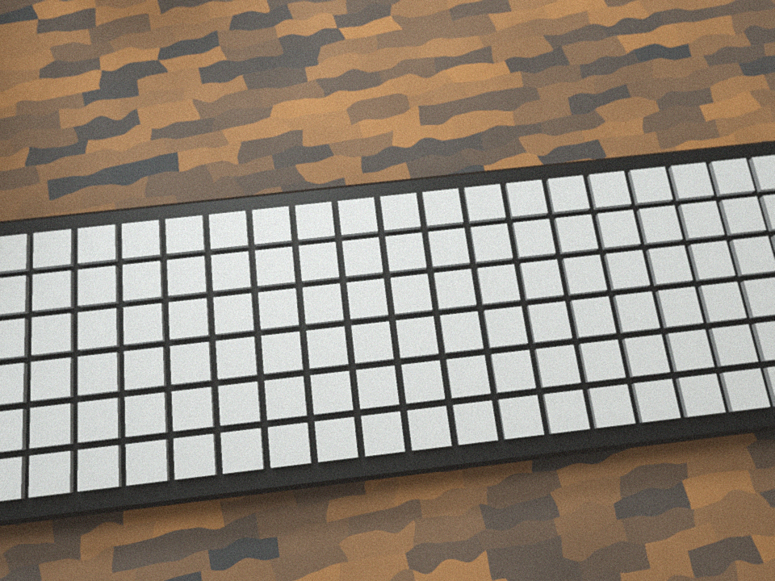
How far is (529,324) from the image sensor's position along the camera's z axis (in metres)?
0.292

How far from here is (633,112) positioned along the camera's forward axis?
1.101 ft

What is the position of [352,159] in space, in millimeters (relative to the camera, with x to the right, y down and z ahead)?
(-17, -63, 327)

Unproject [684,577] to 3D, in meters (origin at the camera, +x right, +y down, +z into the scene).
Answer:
(0.121, 0.118, 0.279)

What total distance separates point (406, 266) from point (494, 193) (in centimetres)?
5.3

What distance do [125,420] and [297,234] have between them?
0.105 metres

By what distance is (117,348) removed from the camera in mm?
287

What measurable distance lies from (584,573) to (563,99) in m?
0.218

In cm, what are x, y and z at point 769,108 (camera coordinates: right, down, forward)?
(18.9, -9.0, 33.7)

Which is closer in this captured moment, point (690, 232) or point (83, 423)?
point (83, 423)

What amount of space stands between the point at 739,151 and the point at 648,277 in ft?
0.255

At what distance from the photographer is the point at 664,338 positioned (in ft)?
0.955

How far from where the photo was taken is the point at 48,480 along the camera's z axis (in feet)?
0.883

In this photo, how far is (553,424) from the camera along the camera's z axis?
27.8cm

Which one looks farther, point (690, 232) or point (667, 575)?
point (690, 232)

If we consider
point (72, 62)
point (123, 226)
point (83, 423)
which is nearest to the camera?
point (83, 423)

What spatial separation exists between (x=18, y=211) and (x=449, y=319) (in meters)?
0.206

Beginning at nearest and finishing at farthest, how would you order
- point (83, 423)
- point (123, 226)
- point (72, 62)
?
point (83, 423)
point (123, 226)
point (72, 62)

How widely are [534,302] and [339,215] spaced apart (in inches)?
3.67

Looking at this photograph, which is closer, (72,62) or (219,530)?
(219,530)

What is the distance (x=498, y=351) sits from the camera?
0.946 feet

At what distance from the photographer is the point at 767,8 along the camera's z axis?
0.353 m

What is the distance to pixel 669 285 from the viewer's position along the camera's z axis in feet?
0.976
